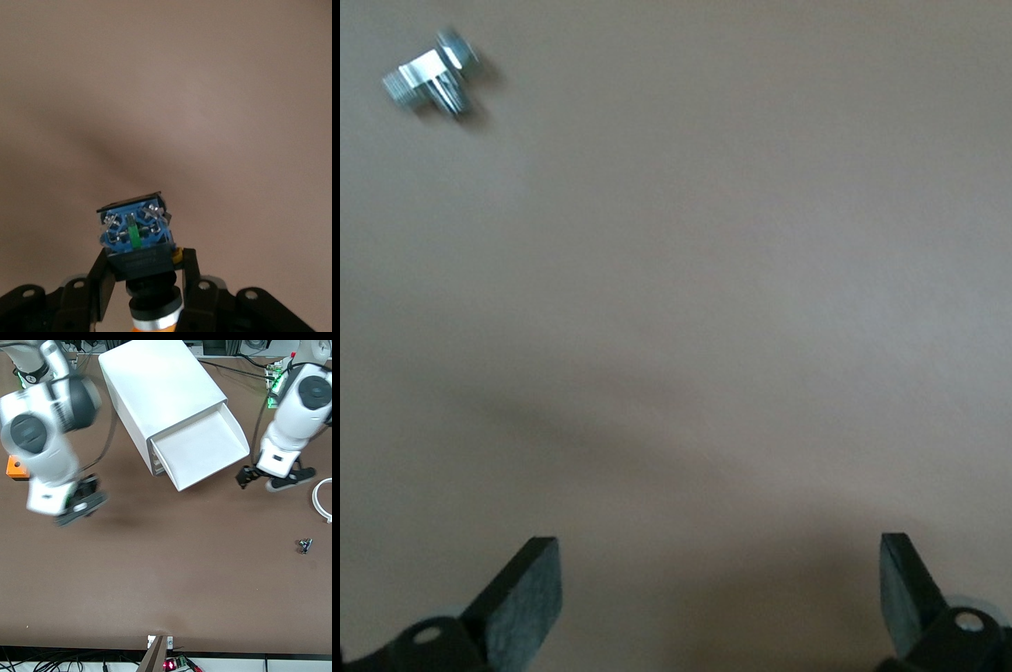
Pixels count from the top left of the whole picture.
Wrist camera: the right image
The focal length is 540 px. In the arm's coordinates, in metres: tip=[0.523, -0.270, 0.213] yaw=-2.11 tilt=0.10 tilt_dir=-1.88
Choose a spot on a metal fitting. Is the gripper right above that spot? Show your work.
Metal fitting: at (435, 77)
Spot straight below the gripper: (713, 411)
Offset right in the image ≈ -0.167 m
Offset up in the image ≈ 0.219 m
Image right, in the arm's axes = (cos(yaw), sin(yaw)) = (cos(-2.11), sin(-2.11)) = (-0.513, -0.858)
Image up, in the arm's axes = (-sin(yaw), cos(yaw)) = (0.858, -0.513)
Move = offset right × image right + offset up × image up = -0.167 × (-0.513, -0.858) + 0.219 × (0.858, -0.513) = (0.274, 0.031) m
Goal = tip + move = (0.523, -0.270) + (0.274, 0.031) = (0.797, -0.239) m
Distance to move = √(0.274² + 0.031²) = 0.276 m
Lined up (within 0.02 m)? 0.276 ≥ 0.02, so no
